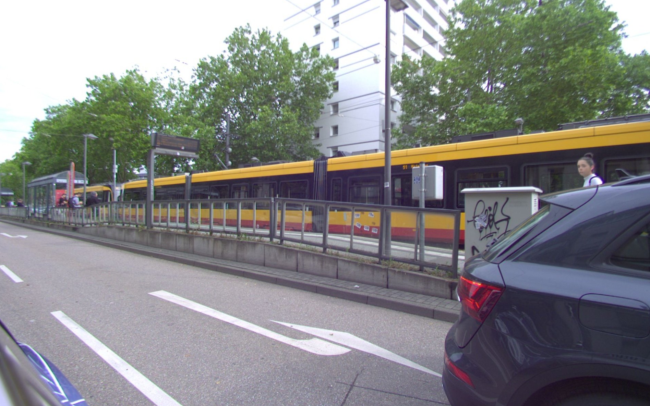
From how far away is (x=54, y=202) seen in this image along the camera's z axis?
20738 mm

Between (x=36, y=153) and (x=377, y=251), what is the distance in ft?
269

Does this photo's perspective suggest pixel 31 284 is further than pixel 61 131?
No

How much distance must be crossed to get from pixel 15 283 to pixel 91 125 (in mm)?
43999

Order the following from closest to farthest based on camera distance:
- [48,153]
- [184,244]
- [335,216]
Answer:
[184,244], [335,216], [48,153]

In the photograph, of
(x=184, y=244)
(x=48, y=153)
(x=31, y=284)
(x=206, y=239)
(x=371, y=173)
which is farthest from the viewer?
(x=48, y=153)

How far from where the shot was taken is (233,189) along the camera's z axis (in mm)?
18211

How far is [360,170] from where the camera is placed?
42.1ft

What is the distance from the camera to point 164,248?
1020 centimetres

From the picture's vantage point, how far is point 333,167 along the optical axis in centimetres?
1372

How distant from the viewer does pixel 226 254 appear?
323 inches

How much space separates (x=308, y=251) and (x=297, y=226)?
8.61 m

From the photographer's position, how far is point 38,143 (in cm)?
6789

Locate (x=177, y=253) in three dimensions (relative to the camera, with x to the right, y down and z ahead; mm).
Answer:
(-4089, 1368, 9430)

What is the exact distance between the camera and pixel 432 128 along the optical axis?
33.0 metres

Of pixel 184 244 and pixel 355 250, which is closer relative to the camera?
pixel 355 250

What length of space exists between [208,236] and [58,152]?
53.8 m

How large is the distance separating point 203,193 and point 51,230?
9068 mm

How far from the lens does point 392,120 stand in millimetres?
5772

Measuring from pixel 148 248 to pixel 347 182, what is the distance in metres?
7.20

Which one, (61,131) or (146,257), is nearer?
(146,257)

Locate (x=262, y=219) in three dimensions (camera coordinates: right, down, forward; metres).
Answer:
(-3.04, 0.79, 16.49)

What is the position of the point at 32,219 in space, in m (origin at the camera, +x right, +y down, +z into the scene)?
(-21.39, 1.19, 24.74)
